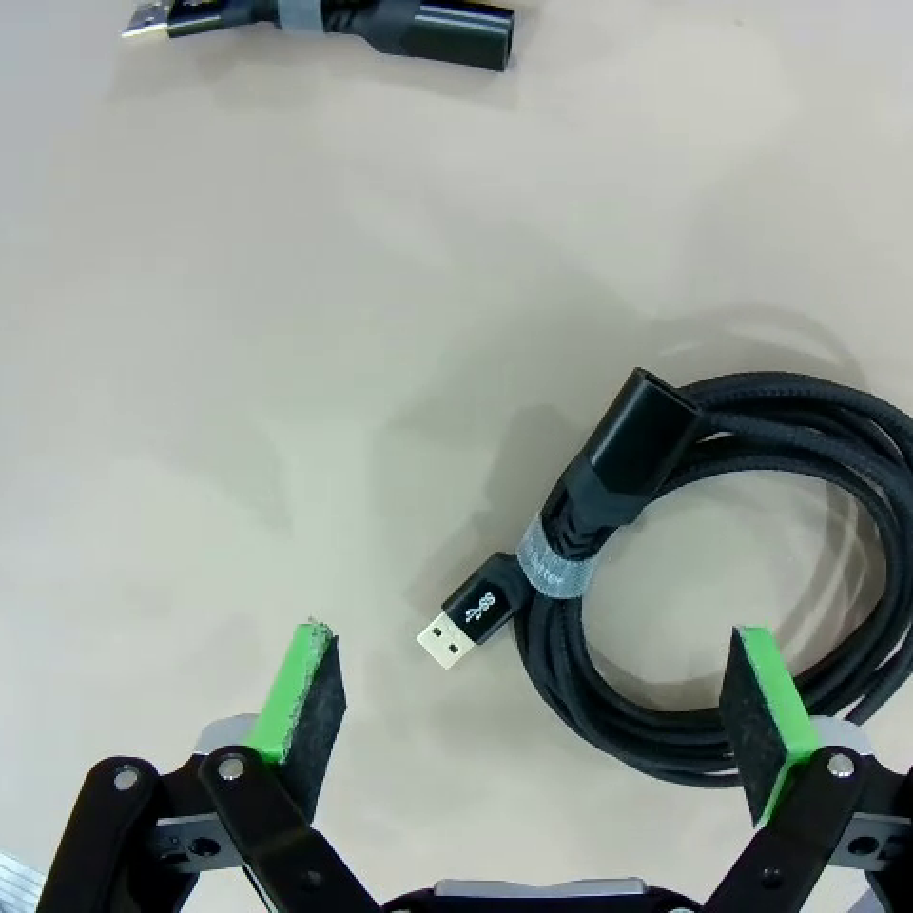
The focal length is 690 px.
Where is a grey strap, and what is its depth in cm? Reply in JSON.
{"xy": [563, 579], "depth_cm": 15.5}
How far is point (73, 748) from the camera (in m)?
0.21
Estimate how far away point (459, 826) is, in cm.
21.6
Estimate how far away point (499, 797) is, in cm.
21.1
